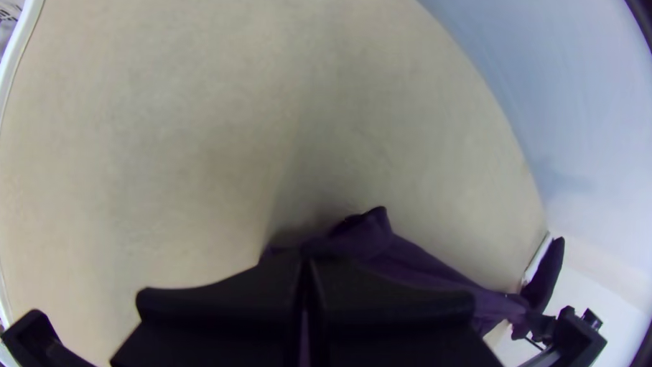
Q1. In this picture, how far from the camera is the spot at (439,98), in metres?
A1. Approx. 0.191 metres.

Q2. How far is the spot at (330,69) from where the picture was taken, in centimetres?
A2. Approx. 15.0 centimetres.

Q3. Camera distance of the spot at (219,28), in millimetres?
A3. Approx. 118 millimetres.

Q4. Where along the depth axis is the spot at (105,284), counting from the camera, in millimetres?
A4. Approx. 114 millimetres.

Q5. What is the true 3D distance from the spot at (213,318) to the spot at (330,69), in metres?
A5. Approx. 0.153 metres.

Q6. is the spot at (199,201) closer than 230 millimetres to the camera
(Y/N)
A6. Y.

